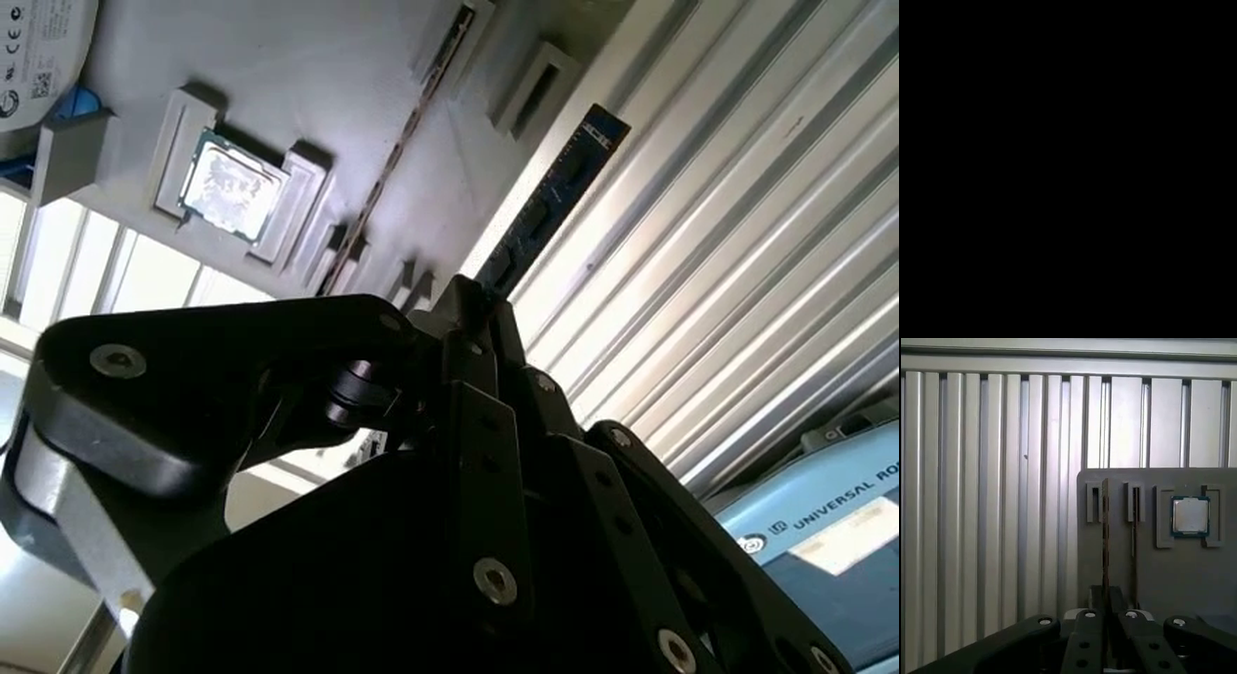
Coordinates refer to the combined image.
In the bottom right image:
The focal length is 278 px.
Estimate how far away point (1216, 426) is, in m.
0.267
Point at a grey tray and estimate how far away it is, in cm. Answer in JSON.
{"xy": [1189, 576], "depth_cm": 26.6}
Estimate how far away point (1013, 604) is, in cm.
27.1
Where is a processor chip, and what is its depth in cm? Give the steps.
Position in the image: (1189, 515)
Edge pixels: (1189, 536), (1190, 496)
Apparent size = √((1190 − 1189)² + (536 − 496)²) = 40 px
Actual size ≈ 3.6 cm
Depth = focal length × actual size ÷ apparent size = 278 × 3.6 ÷ 40 = 25.0 cm
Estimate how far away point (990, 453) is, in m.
0.267
